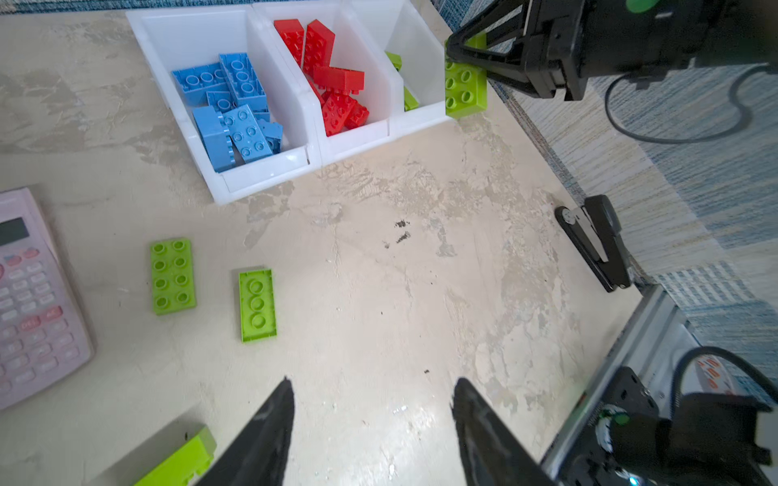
Which side would I find the pink calculator on relative to my fingers, left or right?
The answer is left.
How distant is the lime green lego @ (171,252) from the gripper fingertips?
That's about 10.1 inches.
Would the pink calculator remain out ahead of the end effector after it moves 5 inches forward? True or false?
False
